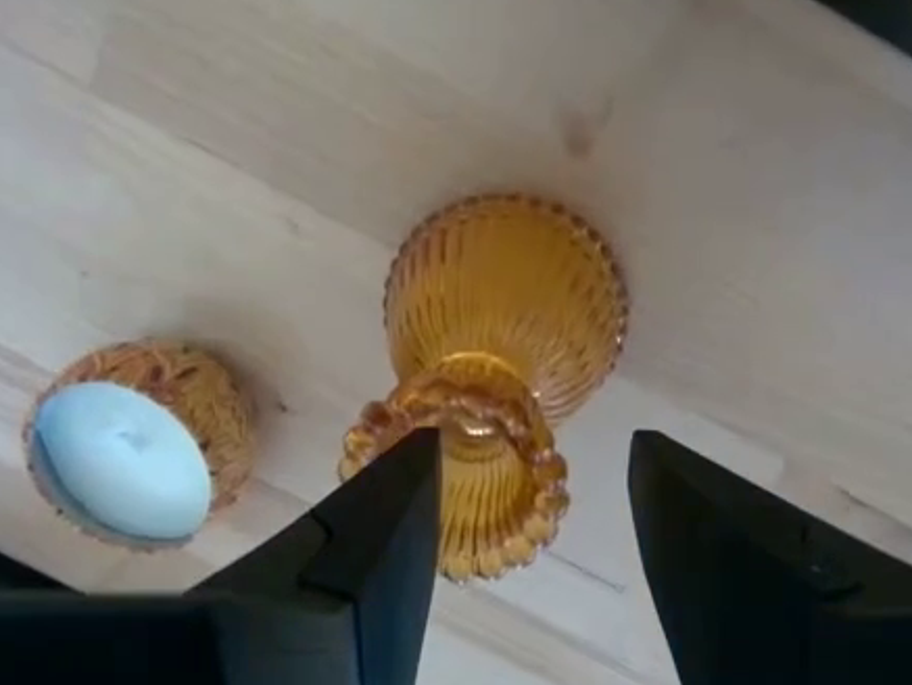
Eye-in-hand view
Q: lateral offset of the amber candle stick holder at (x=504, y=287) from the end effector's fingertips. Answer: left by 0.5 cm
How much farther forward along the approach axis is the amber candle stick holder at (x=504, y=287) than the fingertips? Answer: 5.7 cm
